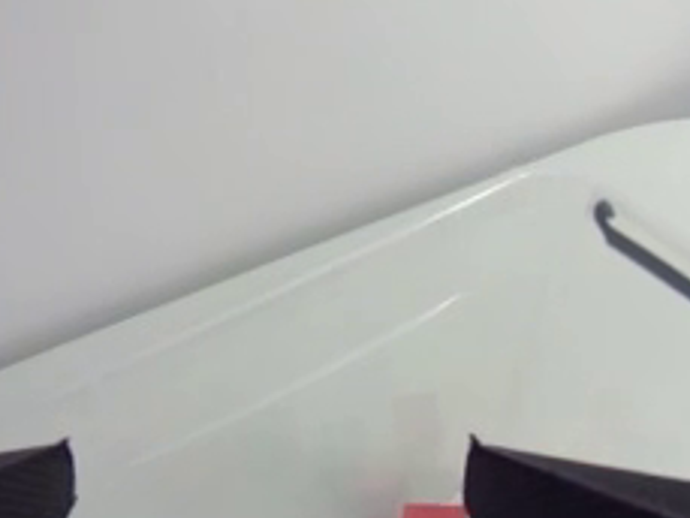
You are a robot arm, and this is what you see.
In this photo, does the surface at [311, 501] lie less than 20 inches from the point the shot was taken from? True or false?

true

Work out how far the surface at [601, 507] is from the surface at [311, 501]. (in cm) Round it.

23 centimetres

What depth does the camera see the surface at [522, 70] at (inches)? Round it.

23 inches

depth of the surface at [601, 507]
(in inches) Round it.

3 inches

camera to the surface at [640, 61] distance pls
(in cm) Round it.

67 centimetres

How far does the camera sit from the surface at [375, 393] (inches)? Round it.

11 inches

